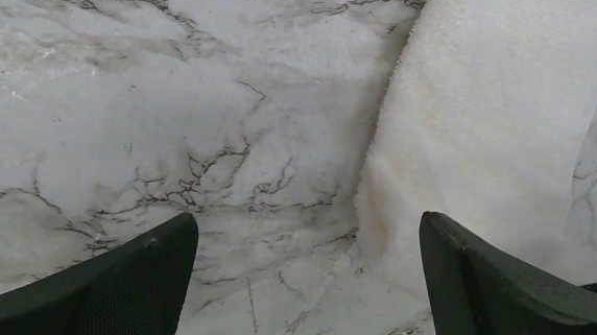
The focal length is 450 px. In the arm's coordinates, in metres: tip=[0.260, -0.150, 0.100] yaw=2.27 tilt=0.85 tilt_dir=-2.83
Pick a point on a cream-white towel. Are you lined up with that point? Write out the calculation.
Cream-white towel: at (509, 87)
Where the gripper would land if lowered vertically: (243, 183)
Offset right in the image ≈ 0.160 m
Offset up in the image ≈ 0.052 m
Image right, in the arm's axes = (cos(yaw), sin(yaw)) = (cos(2.27), sin(2.27)) = (-0.644, 0.765)
Image up, in the arm's axes = (-sin(yaw), cos(yaw)) = (-0.765, -0.644)
Move = offset right × image right + offset up × image up = 0.160 × (-0.644, 0.765) + 0.052 × (-0.765, -0.644) = (-0.143, 0.089) m
New position = tip + move = (0.260, -0.150) + (-0.143, 0.089) = (0.117, -0.061) m
Distance to move = √((-0.143)² + 0.089²) = 0.168 m
Lined up (within 0.02 m)? 0.168 ≥ 0.02, so no
